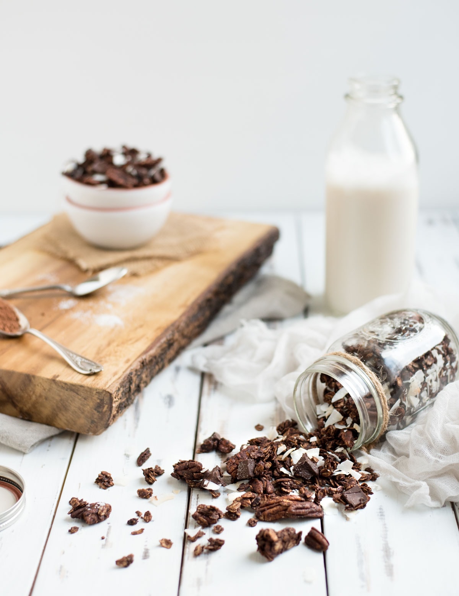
[INFO] spatial distance the burlap cloth at (140,258) to the glass milk bottle at (370,198): 24.6 centimeters.
[INFO] the glass milk bottle at (370,198) measured width: 8.4 centimeters.
[INFO] the white ceramic bowl at (115,194) maximum length: 10.4 centimeters.
[INFO] camera depth of the white ceramic bowl at (115,194): 94.4 centimeters.
[INFO] the glass milk bottle at (370,198) length estimate: 21.2 centimeters.
